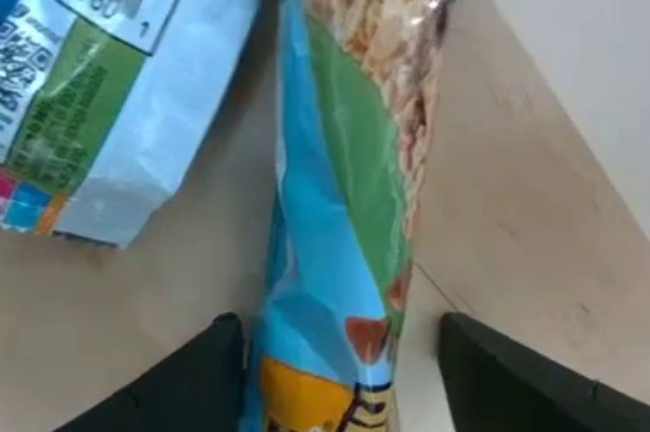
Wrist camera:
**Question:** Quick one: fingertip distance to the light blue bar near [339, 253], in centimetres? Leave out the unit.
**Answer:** 3.7

